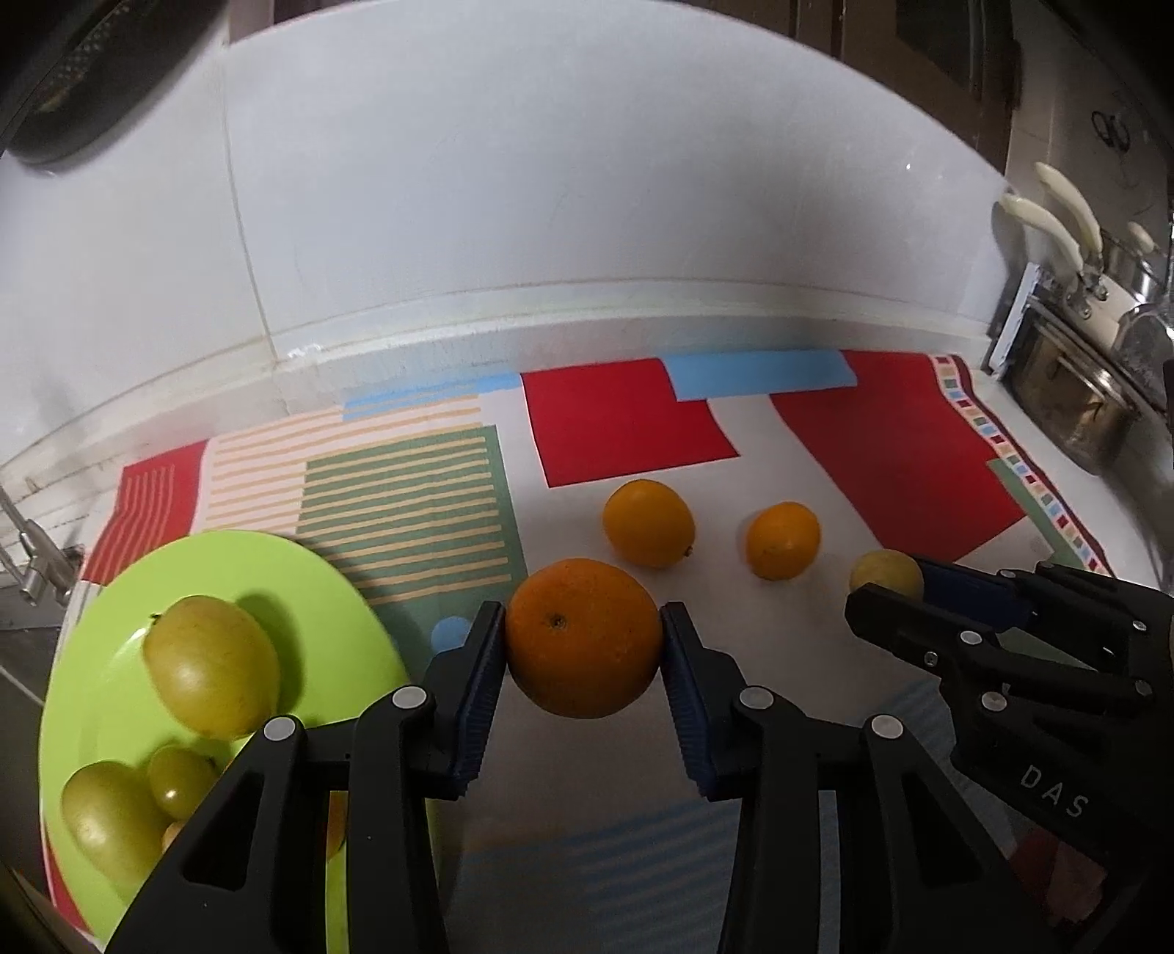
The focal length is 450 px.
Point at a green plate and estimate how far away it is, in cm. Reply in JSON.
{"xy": [344, 667], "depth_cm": 12.8}
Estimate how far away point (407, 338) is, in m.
0.232
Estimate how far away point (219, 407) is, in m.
0.209
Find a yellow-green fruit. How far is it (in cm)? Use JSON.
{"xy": [210, 657], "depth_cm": 9.6}
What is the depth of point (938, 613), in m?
0.097
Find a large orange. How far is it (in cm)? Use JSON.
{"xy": [580, 624], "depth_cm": 10.0}
